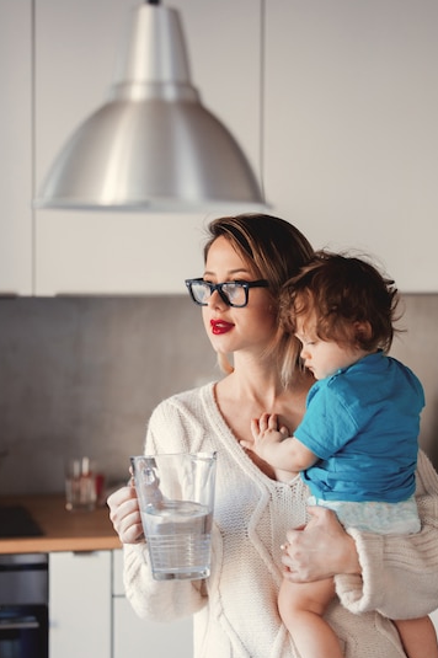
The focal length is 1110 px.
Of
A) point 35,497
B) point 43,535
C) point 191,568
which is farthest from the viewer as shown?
point 35,497

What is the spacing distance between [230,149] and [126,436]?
2.17 m

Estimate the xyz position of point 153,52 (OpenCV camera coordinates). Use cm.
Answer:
(-7, -29, 116)

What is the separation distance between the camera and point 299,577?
1558mm

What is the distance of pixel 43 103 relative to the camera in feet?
9.27

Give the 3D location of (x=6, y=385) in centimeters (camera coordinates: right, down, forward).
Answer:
(-61, 16, 320)

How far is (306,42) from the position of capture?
9.64 ft

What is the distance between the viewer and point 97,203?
113 cm

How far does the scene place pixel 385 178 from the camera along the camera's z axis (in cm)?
298

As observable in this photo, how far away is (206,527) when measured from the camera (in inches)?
58.0

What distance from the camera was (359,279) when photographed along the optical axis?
1.63 meters

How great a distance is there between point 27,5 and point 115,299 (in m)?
0.86

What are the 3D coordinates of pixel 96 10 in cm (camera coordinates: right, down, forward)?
(-31, -82, 286)

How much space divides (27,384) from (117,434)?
0.98 feet

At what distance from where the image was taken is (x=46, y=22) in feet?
9.29

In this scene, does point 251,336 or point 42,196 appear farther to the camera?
point 251,336

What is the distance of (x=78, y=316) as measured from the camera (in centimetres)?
323

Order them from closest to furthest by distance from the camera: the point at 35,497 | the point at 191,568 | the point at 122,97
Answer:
the point at 122,97, the point at 191,568, the point at 35,497

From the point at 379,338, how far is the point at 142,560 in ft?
1.61

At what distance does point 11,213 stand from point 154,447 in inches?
48.7

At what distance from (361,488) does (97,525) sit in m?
1.29

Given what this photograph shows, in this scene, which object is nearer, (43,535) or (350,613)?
(350,613)
